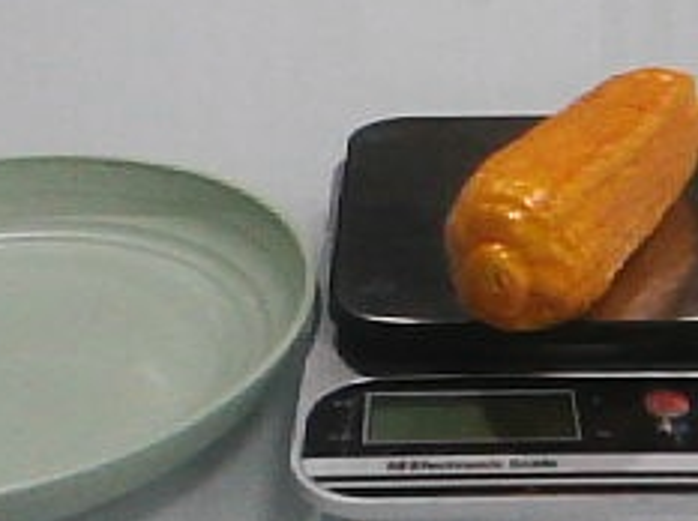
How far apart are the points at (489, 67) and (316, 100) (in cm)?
9.0
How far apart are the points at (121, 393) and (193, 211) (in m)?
0.09
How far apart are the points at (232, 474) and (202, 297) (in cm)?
8.6
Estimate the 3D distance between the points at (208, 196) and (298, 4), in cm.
30.9
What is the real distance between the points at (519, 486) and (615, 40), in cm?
40.7
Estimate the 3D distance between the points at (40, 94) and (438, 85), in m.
0.18
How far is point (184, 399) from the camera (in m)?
0.42
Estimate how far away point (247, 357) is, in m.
0.44
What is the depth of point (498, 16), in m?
0.76
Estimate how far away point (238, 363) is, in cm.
43.5
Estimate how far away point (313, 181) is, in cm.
58.0
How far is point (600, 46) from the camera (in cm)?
72.2
